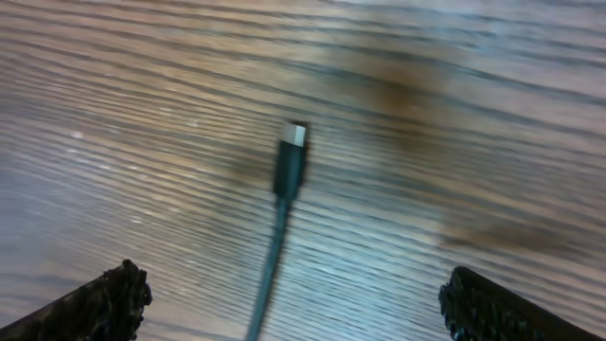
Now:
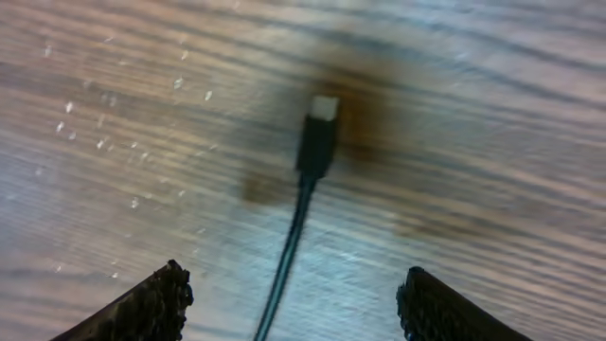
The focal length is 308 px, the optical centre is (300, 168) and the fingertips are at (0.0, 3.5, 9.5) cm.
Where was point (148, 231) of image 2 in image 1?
[151, 244]
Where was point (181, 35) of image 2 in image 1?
[168, 69]
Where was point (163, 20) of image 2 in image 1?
[152, 56]
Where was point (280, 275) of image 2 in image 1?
[266, 285]
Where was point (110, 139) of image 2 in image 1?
[114, 162]
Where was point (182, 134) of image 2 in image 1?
[174, 157]
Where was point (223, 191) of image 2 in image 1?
[212, 209]
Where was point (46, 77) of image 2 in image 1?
[58, 108]
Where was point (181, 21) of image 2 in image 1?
[168, 57]
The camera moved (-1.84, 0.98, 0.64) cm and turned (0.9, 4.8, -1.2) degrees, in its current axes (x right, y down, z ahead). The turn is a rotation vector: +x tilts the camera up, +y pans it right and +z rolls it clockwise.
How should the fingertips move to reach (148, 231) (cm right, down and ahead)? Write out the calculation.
Same point in image 1: (151, 244)
Lens distortion: small
Without the rotation = (151, 244) rotated by (-0.9, -4.8, 1.2) degrees = (115, 249)
Disparity in x = 115 - 148 = -33 px
Pixels from centre = 115 - 300 = -185 px
Depth = (focal length * move right - pixels from centre * move ahead) / disparity = (308 * (-1.84) - (-185) * 0.64) / (-33) = (-566.72 - (-118.4)) / (-33) = -448.32 / (-33) = 13.6 cm
Right of the camera = (x - centre x) * depth / focal length = (148 - 300) * 13.6 / 308 = -6.7 cm
Down from the camera = (y - centre y) * depth / focal length = (231 - 168) * 13.6 / 308 = 2.8 cm
Offset = (right, down, depth) - fingertips = (-6.7, 2.8, 13.6) - (0.0, 3.5, 9.5) = (-6.7, -0.7, 4.1) cm
Would the fingertips close on that exact spot? no
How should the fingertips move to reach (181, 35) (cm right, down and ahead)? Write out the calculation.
Same point in image 1: (168, 69)
Lens distortion: small
Without the rotation = (168, 69) rotated by (-0.9, -4.8, 1.2) degrees = (139, 67)
Disparity in x = 139 - 181 = -42 px
Pixels from centre = 139 - 300 = -161 px
Depth = (focal length * move right - pixels from centre * move ahead) / disparity = (308 * (-1.84) - (-161) * 0.64) / (-42) = (-566.72 - (-103.04)) / (-42) = -463.68 / (-42) = 11.0 cm
Right of the camera = (x - centre x) * depth / focal length = (181 - 300) * 11.0 / 308 = -4.2 cm
Down from the camera = (y - centre y) * depth / focal length = (35 - 168) * 11.0 / 308 = -4.8 cm
Offset = (right, down, depth) - fingertips = (-4.2, -4.8, 11.0) - (0.0, 3.5, 9.5) = (-4.2, -8.3, 1.5) cm
Would the fingertips close on that exact spot? no
